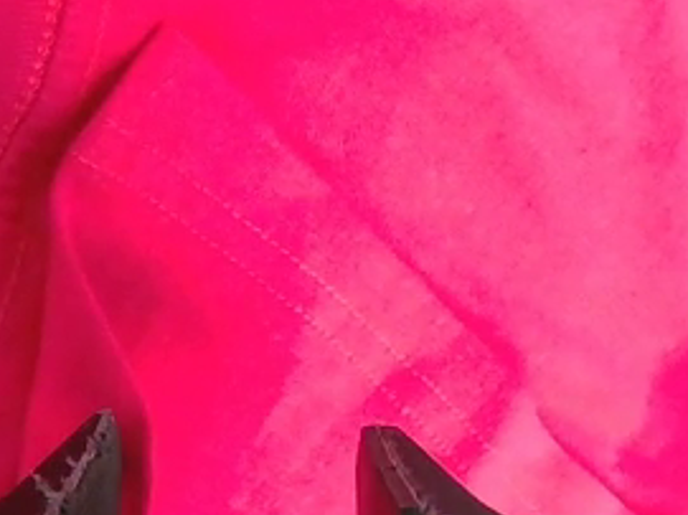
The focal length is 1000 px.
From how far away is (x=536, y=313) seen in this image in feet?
0.69

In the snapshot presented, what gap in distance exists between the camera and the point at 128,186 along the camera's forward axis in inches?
5.96

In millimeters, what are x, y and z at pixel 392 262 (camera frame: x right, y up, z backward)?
(9, -1, -184)

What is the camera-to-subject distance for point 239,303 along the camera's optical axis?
0.17 m

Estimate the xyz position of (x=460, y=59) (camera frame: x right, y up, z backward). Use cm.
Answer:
(2.1, 3.6, -18.8)

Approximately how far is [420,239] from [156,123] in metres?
0.06

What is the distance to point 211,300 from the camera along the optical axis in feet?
0.53

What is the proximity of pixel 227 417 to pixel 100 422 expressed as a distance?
0.03 meters

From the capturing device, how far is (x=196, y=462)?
0.17 meters

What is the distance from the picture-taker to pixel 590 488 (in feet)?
0.75

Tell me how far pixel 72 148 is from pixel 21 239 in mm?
16

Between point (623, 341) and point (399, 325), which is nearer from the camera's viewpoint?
point (399, 325)

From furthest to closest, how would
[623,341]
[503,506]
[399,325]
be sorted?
[623,341] > [503,506] > [399,325]

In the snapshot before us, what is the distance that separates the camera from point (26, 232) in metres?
0.15

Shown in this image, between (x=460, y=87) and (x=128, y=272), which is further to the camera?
(x=460, y=87)

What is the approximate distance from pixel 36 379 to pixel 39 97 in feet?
0.14

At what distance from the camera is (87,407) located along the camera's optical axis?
6.08 inches

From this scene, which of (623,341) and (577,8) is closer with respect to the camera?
(577,8)

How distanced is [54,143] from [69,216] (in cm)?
1.1

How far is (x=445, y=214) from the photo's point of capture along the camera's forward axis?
192 millimetres

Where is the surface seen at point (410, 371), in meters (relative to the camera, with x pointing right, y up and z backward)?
(0.012, -0.022, -0.188)

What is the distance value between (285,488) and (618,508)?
96 millimetres

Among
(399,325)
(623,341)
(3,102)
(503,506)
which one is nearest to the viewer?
(3,102)
